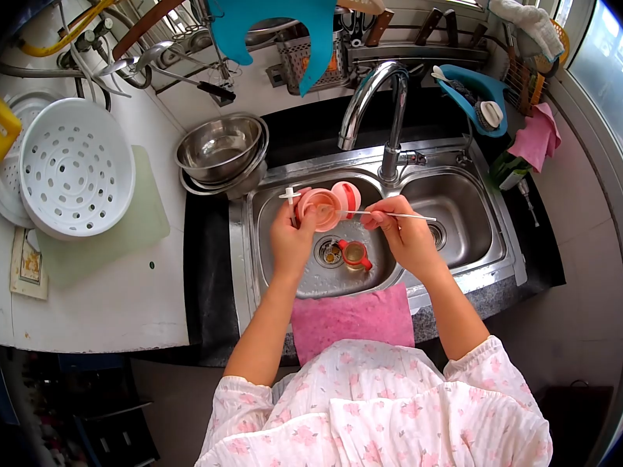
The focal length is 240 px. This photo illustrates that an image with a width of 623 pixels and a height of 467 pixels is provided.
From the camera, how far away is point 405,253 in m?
0.280

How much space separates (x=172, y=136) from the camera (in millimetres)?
554

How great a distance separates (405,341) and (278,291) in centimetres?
33.9

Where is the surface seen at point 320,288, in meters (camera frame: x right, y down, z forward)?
(0.027, 0.169, 0.729)

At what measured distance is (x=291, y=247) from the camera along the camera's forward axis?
13.22 inches

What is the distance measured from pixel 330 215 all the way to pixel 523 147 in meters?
0.484

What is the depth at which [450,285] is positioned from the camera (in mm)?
280

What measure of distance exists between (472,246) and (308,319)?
0.566m

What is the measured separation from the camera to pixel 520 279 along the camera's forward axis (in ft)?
1.518

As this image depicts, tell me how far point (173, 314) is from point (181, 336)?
0.060 meters

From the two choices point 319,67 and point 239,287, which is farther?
point 239,287

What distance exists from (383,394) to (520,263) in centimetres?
56.3

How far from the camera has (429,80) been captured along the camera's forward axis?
55.6cm

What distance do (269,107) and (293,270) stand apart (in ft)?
1.687

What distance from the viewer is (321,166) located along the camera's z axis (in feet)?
2.157

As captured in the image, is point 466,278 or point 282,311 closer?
point 282,311

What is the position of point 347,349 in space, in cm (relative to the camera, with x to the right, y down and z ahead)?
(6.2, 20.2, 38.0)

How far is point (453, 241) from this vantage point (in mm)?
692

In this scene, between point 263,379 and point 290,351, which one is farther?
point 290,351

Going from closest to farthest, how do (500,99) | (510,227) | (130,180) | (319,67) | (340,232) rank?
(130,180), (319,67), (500,99), (510,227), (340,232)

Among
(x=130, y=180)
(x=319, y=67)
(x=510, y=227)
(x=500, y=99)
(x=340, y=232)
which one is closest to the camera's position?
(x=130, y=180)

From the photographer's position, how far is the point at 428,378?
9.77 inches

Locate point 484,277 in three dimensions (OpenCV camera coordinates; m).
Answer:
(0.442, 0.114, 0.487)
